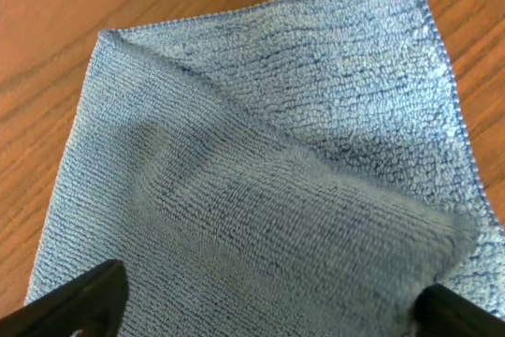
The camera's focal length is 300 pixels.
The cloth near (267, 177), left or right of the fingertips, and how much (m)? Count left as positive.
-0.006

As the gripper's camera sees it, which way, up or down, to aim at the cloth?
up

From this vantage point, how far off is the cloth (m)?
0.101

